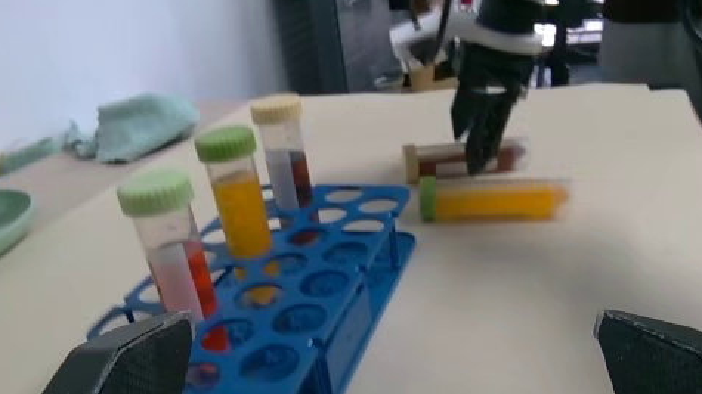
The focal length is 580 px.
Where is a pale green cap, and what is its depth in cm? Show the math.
Pixel: (158, 191)
Edge pixels: (119, 201), (190, 183)
Size in pixels = √((190 - 119)² + (201 - 183)²) = 73 px
True size ≈ 3.3 cm
Distance from the camera = focal length × true size / size in pixels = 580 × 3.3 / 73 = 26.2 cm
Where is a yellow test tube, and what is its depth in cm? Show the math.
Pixel: (500, 198)
Edge pixels: (420, 198), (566, 198)
Size in pixels = 566 - 420 = 146 px
True size ≈ 11.1 cm
Distance from the camera = focal length × true size / size in pixels = 580 × 11.1 / 146 = 44.1 cm
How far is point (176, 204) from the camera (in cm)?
26.6
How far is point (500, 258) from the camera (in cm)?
39.9
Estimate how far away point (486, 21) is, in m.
0.435
